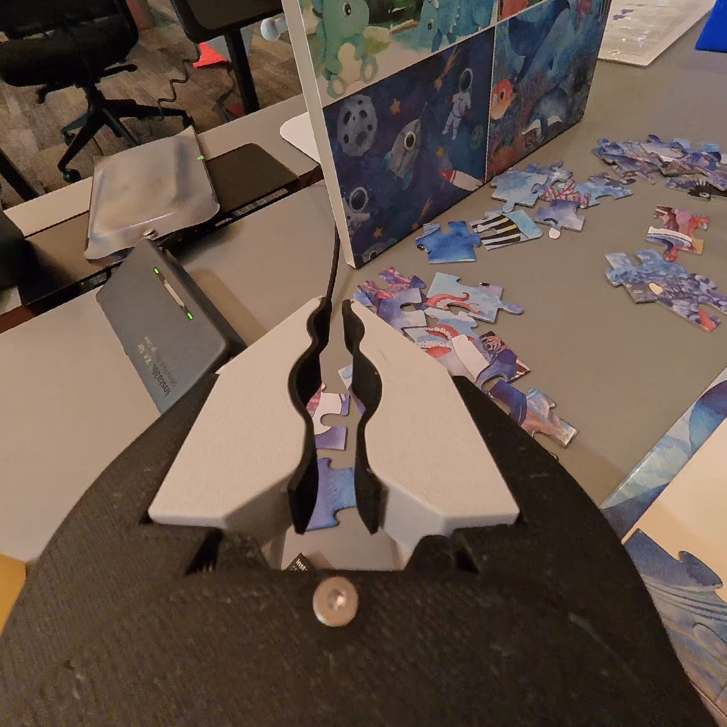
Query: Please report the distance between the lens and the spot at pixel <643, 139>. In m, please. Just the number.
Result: 0.354
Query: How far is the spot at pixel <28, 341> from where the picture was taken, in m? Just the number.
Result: 0.258
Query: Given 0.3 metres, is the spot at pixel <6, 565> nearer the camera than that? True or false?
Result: true
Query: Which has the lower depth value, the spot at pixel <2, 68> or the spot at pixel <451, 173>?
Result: spot at pixel <451, 173>
